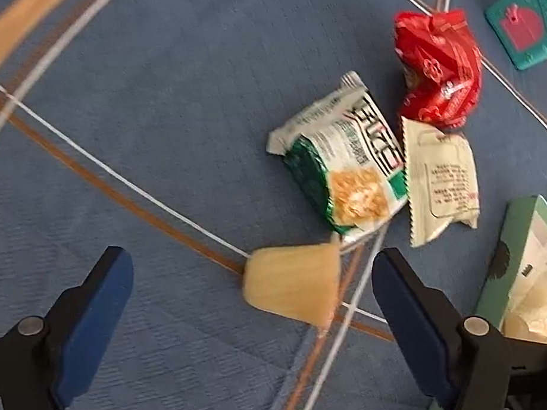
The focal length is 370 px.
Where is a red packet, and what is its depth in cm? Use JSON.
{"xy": [439, 71], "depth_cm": 18.3}
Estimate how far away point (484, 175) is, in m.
0.23
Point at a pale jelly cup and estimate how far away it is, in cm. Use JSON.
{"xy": [293, 285], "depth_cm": 13.5}
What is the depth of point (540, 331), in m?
0.16
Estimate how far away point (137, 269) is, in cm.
15.0
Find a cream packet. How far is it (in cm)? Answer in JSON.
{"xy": [441, 187], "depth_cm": 17.2}
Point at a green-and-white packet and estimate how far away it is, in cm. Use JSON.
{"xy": [346, 163], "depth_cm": 16.6}
